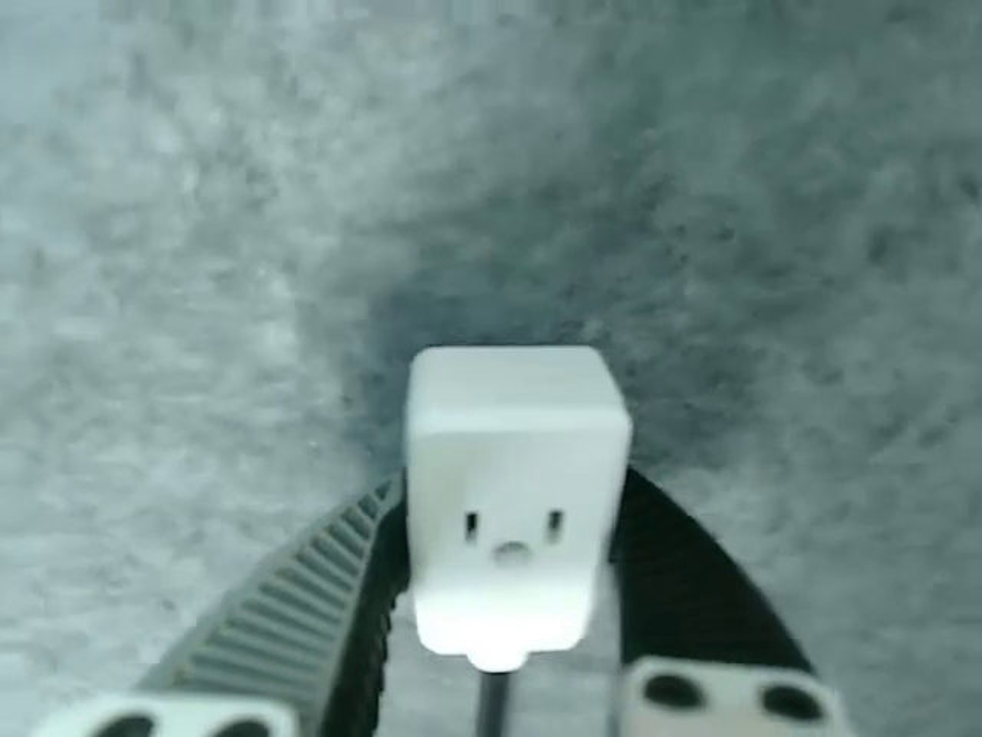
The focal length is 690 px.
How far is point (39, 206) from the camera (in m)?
0.091
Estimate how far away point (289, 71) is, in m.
0.085
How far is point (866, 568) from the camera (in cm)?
12.8
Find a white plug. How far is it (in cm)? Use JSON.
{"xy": [516, 430], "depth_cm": 9.2}
